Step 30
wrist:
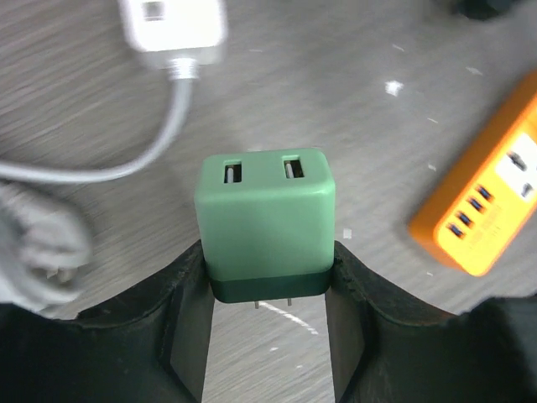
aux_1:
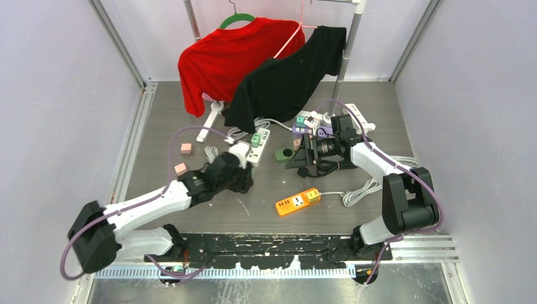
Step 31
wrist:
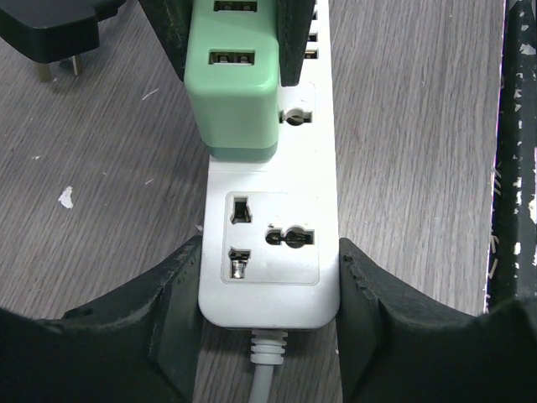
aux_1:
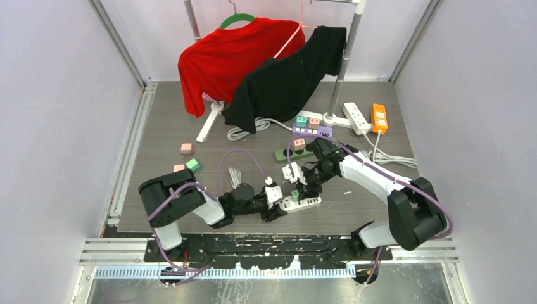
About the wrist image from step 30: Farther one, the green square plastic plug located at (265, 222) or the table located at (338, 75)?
The table

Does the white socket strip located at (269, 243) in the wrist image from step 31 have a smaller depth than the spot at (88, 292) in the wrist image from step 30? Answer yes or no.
Yes

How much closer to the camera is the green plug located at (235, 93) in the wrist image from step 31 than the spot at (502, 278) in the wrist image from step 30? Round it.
17 centimeters

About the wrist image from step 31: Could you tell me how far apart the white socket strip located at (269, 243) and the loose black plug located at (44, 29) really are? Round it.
13 centimeters

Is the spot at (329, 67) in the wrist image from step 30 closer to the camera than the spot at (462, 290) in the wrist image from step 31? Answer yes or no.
No

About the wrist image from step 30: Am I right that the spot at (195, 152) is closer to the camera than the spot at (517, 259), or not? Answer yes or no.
Yes

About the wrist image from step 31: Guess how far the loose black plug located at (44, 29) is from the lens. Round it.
15 centimeters

